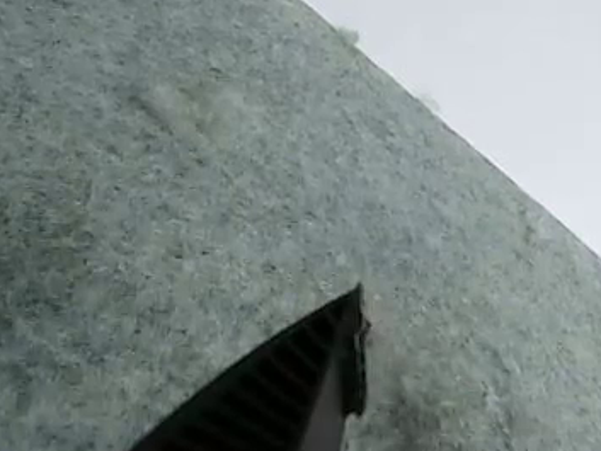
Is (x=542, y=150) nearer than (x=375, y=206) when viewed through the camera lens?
No

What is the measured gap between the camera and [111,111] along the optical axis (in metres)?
0.288

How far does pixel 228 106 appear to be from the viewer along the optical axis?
33.2cm

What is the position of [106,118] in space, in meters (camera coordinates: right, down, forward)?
(-0.069, -0.039, 0.285)

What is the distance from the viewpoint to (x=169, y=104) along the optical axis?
30.9 cm

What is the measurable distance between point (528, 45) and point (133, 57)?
23.0 cm

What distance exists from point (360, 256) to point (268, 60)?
0.111 metres

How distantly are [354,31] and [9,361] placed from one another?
0.990 ft

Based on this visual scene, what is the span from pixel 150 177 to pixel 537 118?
0.265 metres

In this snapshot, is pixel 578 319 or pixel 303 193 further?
pixel 578 319

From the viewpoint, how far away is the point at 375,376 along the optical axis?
28.5 cm

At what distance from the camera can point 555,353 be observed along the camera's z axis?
37.0cm

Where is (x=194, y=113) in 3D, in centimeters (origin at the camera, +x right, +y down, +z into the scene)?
(-4.2, -4.5, 31.6)

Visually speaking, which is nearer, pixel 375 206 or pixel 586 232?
pixel 375 206

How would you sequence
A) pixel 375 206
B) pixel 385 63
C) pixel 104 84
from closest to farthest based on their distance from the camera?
pixel 104 84 → pixel 375 206 → pixel 385 63

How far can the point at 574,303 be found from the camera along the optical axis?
411 millimetres

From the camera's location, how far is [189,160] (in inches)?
11.68

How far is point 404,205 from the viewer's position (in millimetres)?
367

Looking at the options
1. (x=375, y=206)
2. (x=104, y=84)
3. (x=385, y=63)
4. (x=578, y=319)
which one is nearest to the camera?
(x=104, y=84)

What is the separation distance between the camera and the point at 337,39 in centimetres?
42.4

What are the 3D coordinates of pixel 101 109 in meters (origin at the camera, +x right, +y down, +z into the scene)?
(-0.071, -0.042, 0.286)

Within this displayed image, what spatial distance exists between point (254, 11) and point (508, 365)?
213 millimetres

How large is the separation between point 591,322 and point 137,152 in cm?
26.6
